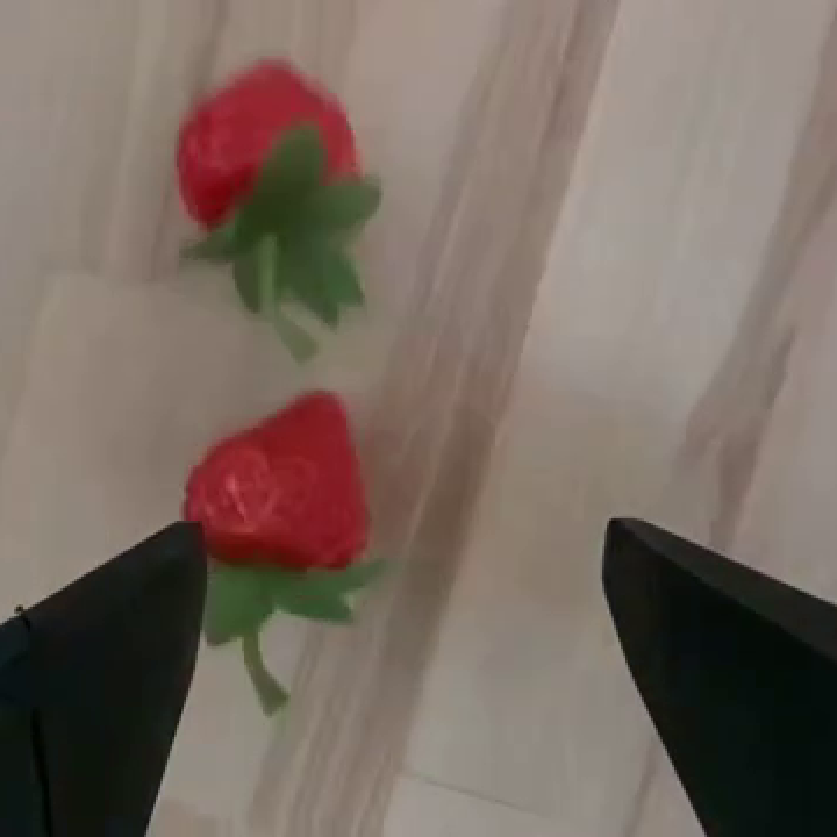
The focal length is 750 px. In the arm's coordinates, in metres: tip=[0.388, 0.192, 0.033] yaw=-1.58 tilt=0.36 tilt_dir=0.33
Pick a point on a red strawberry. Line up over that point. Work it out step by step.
Red strawberry: pixel (273, 503)
Where the gripper would land: (409, 514)
Error right in the picture ≈ -0.020 m
Error up in the picture ≈ 0.006 m
Picture right, in the arm's axes = (cos(yaw), sin(yaw)) = (cos(-1.58), sin(-1.58)) = (-0.009, -1.000)
Picture up, in the arm's axes = (-sin(yaw), cos(yaw)) = (1.000, -0.009)
Move = error right * picture right + error up * picture up = -0.020 * (-0.009, -1.000) + 0.006 * (1.000, -0.009) = (0.006, 0.020) m
Goal = tip + move = (0.388, 0.192) + (0.006, 0.020) = (0.394, 0.212) m
Distance to move = sqrt(0.006^2 + 0.020^2) = 0.021 m
Lined up to begin with (within 0.02 m)? 0.021 >= 0.02, so no
